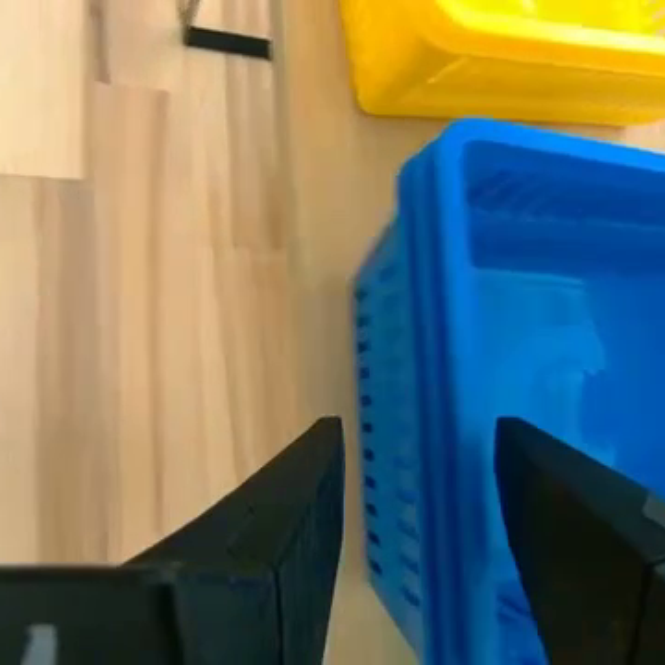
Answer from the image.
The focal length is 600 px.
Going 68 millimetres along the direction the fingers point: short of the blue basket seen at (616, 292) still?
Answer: yes
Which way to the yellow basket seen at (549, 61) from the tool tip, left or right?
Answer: right
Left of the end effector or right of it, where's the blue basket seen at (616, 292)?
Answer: right
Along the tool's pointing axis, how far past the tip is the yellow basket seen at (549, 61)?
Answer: 58 millimetres
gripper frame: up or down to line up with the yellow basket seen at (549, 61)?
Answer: up
